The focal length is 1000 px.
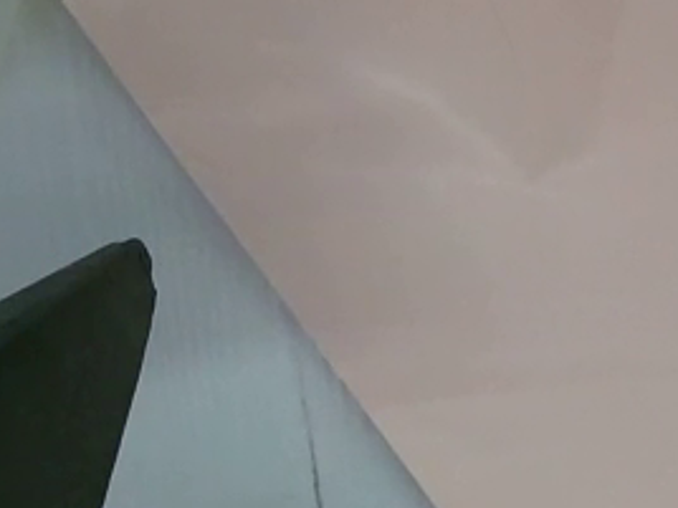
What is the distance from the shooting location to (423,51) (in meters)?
0.265

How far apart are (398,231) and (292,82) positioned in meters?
0.051

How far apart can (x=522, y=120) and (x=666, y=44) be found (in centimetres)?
4.9

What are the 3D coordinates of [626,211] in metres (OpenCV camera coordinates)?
(0.085, -0.013, 0.288)

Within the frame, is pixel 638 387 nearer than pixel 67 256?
No

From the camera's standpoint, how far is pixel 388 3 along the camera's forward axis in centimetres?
26.0

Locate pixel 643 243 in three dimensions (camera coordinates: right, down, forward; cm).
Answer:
(9.2, -0.3, 29.3)

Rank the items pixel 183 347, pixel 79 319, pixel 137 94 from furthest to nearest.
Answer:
pixel 183 347 → pixel 137 94 → pixel 79 319

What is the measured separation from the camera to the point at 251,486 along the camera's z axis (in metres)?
0.293

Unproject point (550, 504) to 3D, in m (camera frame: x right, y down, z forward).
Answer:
(0.066, 0.077, 0.310)

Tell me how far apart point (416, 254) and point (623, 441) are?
0.308 ft

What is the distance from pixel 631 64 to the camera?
27.6cm

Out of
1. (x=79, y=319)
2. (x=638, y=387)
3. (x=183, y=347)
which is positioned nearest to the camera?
(x=79, y=319)

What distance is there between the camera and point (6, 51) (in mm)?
249

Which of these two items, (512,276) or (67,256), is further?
(512,276)

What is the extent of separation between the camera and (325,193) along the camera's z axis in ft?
0.890

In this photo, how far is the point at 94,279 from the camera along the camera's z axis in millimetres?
132

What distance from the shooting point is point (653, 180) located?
287 mm

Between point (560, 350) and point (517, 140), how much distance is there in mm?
66

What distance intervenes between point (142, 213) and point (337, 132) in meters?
0.055

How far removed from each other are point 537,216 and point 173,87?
0.108 meters

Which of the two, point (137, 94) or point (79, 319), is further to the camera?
point (137, 94)

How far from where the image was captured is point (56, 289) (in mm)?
126
